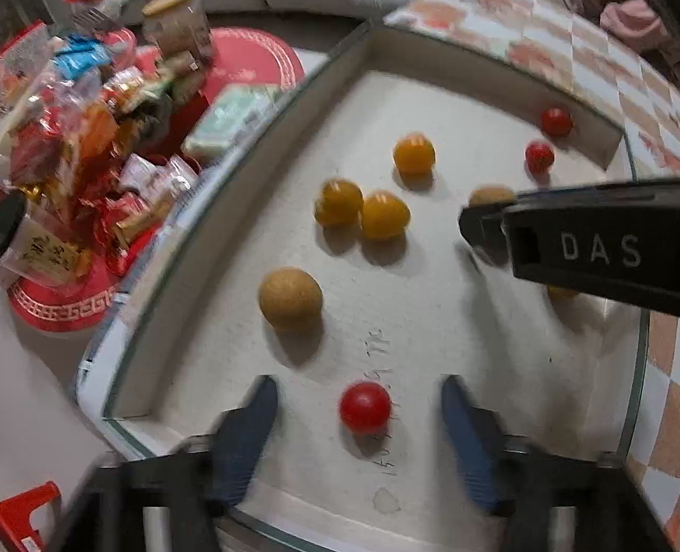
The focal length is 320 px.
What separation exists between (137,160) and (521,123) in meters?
0.450

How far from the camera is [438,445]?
11.8 cm

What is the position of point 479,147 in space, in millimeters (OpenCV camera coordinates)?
(85, -81, 177)

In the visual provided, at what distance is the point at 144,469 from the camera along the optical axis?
0.064 metres

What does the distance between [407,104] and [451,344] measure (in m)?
0.156

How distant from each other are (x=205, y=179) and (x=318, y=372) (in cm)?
13.6

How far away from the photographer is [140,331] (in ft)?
0.361

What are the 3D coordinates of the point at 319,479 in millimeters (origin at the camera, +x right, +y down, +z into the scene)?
(-10, 84, 115)

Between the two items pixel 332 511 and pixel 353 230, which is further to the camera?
pixel 353 230

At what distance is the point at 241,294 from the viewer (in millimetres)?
145

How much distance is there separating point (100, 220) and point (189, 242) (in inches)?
14.14

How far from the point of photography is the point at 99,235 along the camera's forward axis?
1.130 feet

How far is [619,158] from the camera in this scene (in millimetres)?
158

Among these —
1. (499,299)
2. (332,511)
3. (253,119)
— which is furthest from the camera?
(253,119)

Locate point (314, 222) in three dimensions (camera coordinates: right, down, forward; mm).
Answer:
(-13, -26, 157)

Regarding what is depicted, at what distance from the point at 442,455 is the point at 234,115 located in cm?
43.8

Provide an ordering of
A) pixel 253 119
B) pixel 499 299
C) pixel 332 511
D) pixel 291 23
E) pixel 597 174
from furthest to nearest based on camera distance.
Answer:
pixel 291 23 > pixel 253 119 > pixel 597 174 > pixel 499 299 > pixel 332 511

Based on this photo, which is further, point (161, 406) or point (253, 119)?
point (253, 119)

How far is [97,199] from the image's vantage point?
354 millimetres

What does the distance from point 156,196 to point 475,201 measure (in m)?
0.364

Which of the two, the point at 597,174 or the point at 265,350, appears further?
the point at 597,174

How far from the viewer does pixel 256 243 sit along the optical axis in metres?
0.155

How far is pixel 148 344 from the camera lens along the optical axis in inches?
4.58
